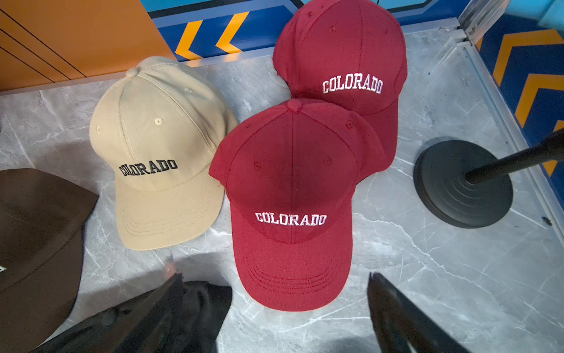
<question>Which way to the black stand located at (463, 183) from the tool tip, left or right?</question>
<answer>Right.</answer>
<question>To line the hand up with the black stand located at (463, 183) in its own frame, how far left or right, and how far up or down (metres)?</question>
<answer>Right: 0.245 metres, then down: 0.040 metres.</answer>
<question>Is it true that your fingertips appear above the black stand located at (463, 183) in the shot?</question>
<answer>No.</answer>
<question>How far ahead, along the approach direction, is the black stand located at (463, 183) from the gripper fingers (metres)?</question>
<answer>0.165 metres.</answer>
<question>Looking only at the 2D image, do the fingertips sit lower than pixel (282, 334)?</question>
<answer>No.</answer>
